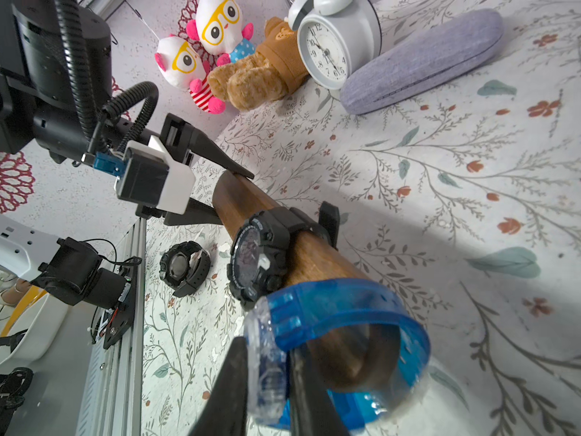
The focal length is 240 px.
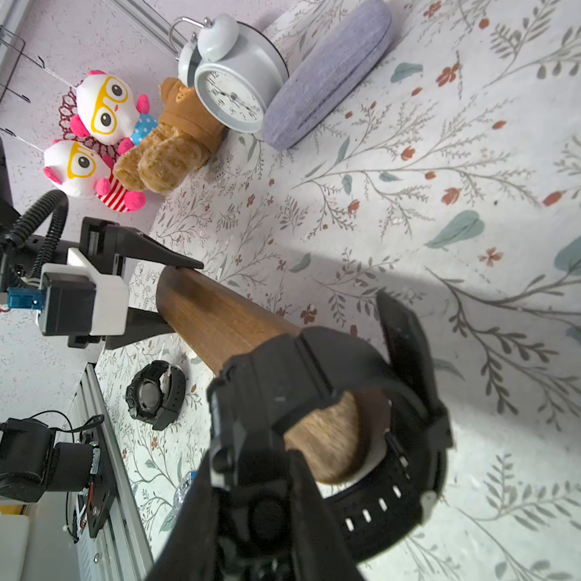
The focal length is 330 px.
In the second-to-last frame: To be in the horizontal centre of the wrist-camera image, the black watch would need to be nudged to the right.
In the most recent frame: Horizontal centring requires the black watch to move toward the right.
